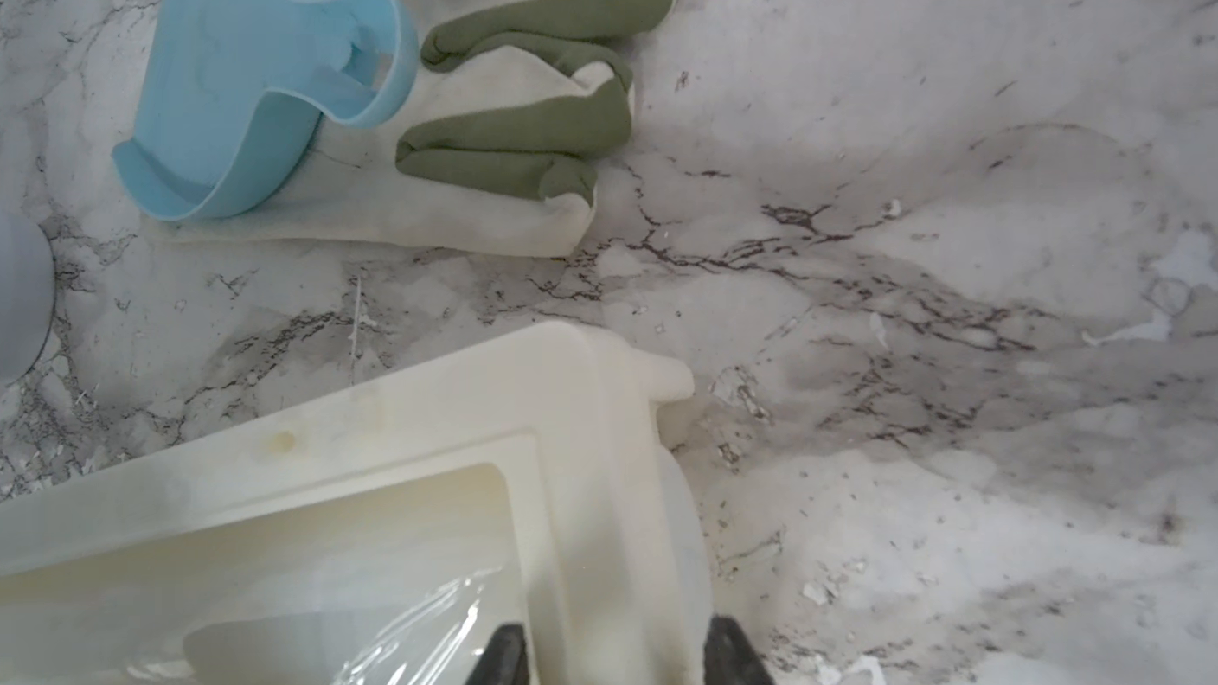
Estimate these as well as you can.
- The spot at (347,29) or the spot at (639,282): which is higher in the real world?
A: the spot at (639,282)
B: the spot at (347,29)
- B
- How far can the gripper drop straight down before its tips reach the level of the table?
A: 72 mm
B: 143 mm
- A
